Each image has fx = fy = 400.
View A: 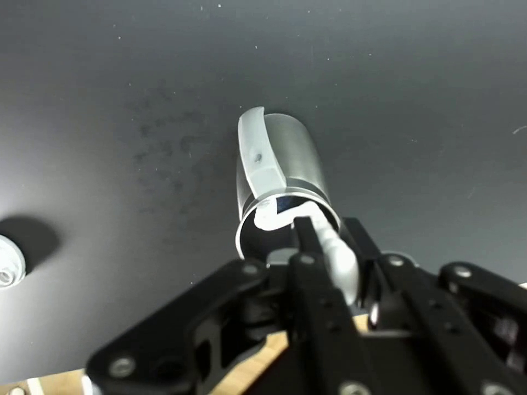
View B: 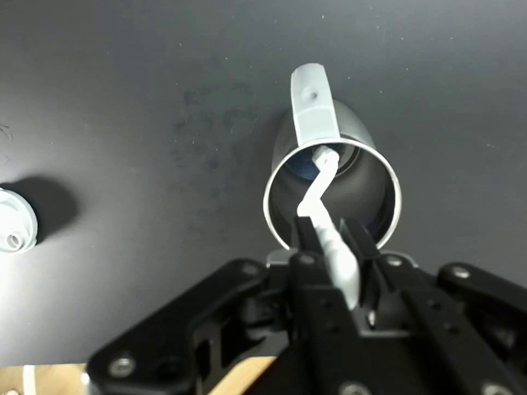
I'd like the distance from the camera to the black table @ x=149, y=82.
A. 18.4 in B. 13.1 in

A.

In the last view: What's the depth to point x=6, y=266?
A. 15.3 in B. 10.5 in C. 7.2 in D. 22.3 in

D.

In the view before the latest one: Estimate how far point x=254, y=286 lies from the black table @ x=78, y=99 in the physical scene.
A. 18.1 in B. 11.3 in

A.

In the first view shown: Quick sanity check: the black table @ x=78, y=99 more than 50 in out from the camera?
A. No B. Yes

A.

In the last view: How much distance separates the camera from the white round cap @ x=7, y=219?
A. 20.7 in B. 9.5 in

A.

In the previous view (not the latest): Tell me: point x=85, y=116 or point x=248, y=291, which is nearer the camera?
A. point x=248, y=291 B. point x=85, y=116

A.

